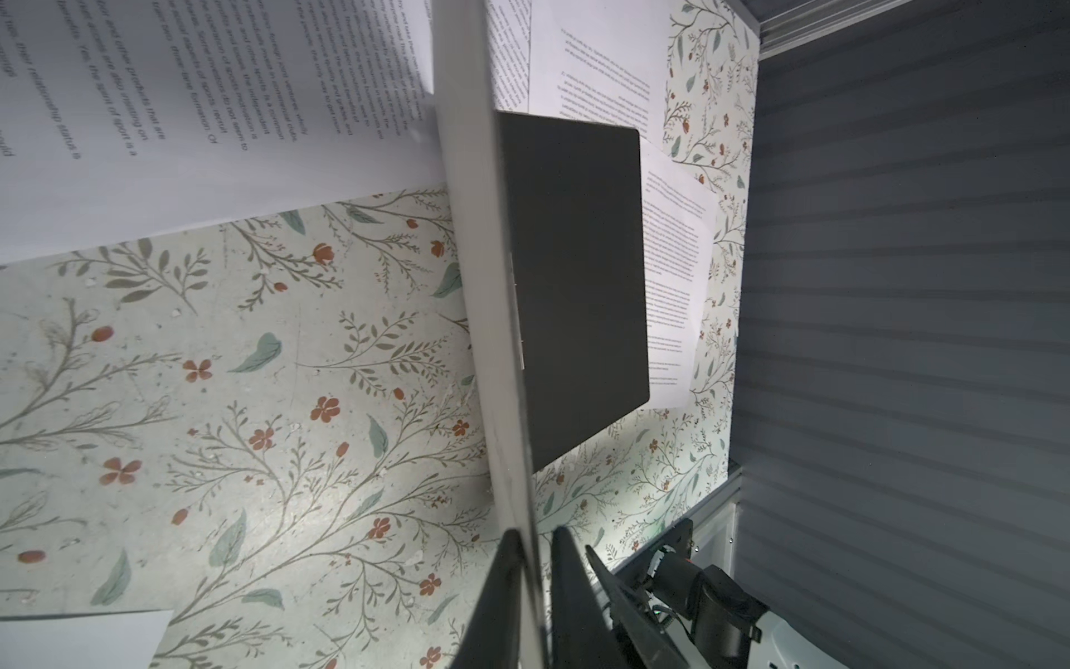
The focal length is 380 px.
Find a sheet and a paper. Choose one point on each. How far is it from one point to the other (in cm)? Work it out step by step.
Sheet: pixel (681, 207), depth ≈ 49.9 cm
Paper: pixel (113, 639), depth ≈ 19.1 cm
Gap in the image plane ≈ 51.0 cm
Depth gap = 49.9 - 19.1 = 30.8 cm
Total distance = √(gap in the image plane² + depth gap²) = √(51.0² + 30.8²) = 59.6 cm
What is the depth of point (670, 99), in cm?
45.6
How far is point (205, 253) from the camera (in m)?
0.199
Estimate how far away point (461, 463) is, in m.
0.317
